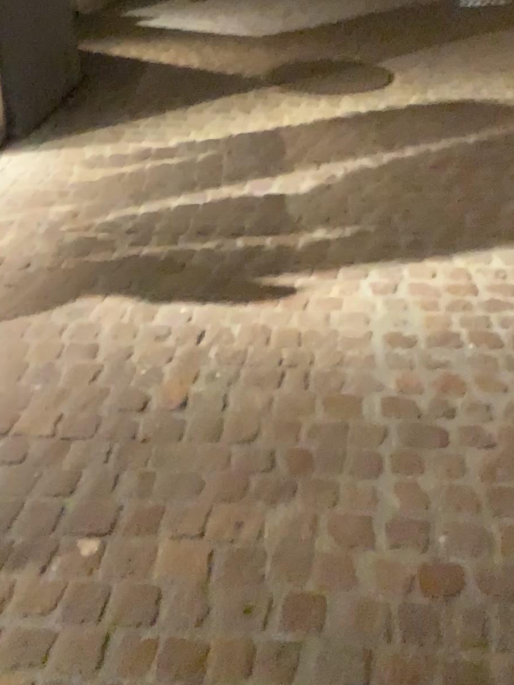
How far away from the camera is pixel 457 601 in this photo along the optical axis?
1758 millimetres

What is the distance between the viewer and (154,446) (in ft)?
7.23

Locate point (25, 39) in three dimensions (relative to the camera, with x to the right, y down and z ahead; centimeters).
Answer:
(-108, -141, 425)

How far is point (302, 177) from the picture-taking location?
3667 mm

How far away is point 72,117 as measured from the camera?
4414 mm

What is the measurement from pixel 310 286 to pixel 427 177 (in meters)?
1.04

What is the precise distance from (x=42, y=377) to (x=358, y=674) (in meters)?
1.22

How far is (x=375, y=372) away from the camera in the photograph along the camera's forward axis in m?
2.44

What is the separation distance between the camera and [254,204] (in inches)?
136

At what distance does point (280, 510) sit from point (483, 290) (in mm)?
1163

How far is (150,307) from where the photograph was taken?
109 inches

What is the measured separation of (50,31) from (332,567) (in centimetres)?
349

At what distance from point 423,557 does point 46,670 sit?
73 cm

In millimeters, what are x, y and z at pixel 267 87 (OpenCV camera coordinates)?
(54, -1338, 4762)

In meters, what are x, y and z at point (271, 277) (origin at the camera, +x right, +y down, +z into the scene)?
(0.05, -0.21, 2.93)

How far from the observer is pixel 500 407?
229 centimetres

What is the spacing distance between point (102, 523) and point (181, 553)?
0.20m

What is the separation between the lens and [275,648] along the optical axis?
5.51 feet
